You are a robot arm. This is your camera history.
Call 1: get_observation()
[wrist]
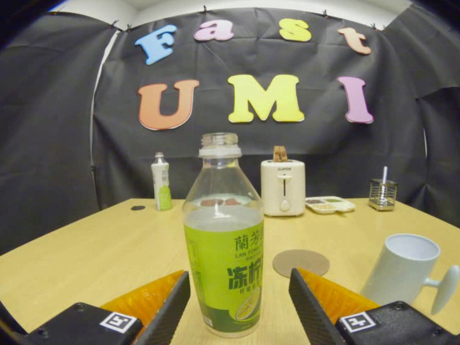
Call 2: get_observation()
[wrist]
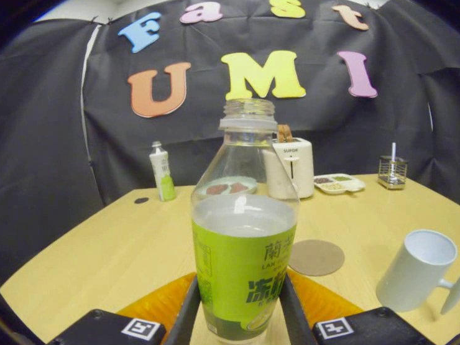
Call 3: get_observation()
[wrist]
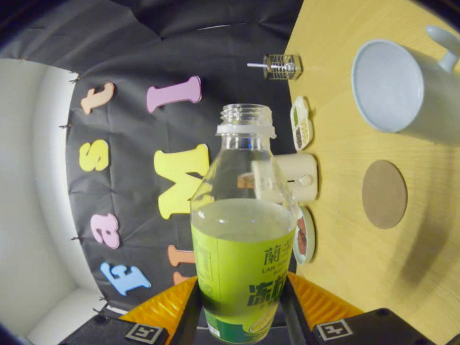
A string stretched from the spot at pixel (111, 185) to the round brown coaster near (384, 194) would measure 105.7cm.
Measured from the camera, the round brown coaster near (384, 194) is 21.7cm away.
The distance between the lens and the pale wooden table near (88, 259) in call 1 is 25.9cm.
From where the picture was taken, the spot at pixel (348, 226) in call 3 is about 31.6cm away.
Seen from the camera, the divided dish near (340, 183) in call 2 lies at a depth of 53.7cm.
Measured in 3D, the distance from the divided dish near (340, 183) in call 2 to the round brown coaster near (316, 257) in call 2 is 36.9cm.
